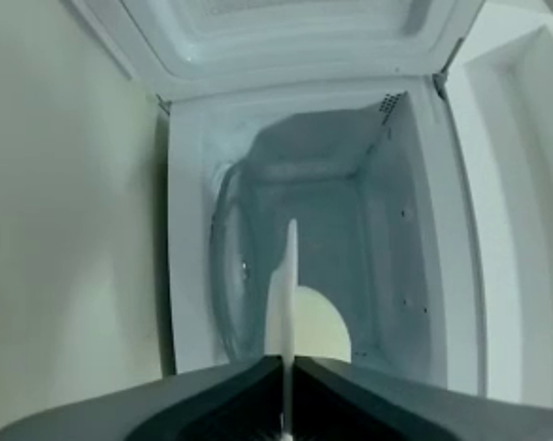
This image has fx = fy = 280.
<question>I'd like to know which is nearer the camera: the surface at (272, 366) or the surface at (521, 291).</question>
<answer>the surface at (272, 366)</answer>
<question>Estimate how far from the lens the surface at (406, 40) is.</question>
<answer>roughly 17.0cm</answer>
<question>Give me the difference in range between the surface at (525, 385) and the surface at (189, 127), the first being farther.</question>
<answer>roughly 21.5cm</answer>
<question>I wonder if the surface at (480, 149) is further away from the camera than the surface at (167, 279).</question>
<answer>yes</answer>
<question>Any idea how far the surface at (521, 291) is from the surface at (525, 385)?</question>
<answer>roughly 21.7cm</answer>
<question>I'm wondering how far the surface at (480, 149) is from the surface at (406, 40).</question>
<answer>roughly 52.7cm</answer>
